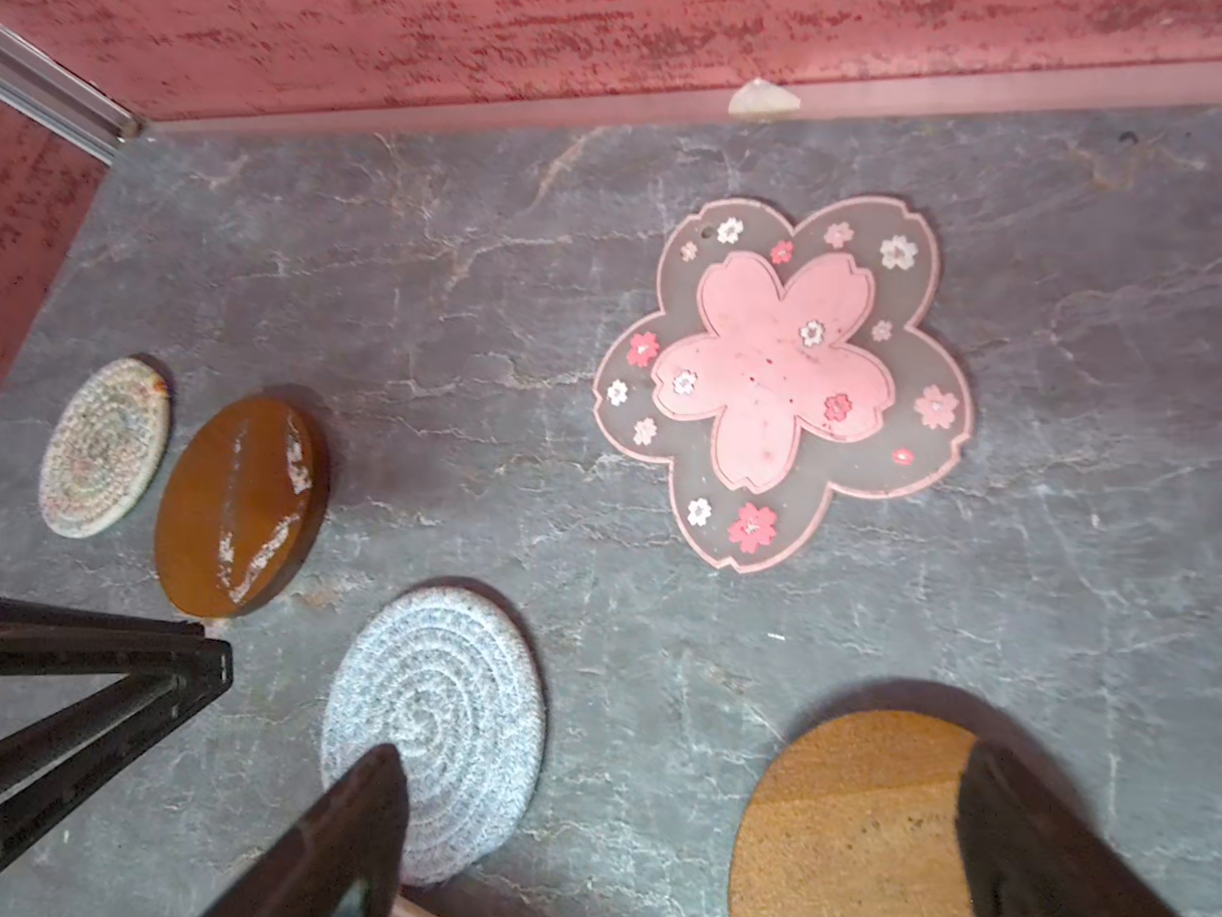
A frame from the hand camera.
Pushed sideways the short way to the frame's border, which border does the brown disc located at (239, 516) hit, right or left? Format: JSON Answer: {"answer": "left"}
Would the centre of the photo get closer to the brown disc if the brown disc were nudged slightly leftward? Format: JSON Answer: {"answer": "no"}
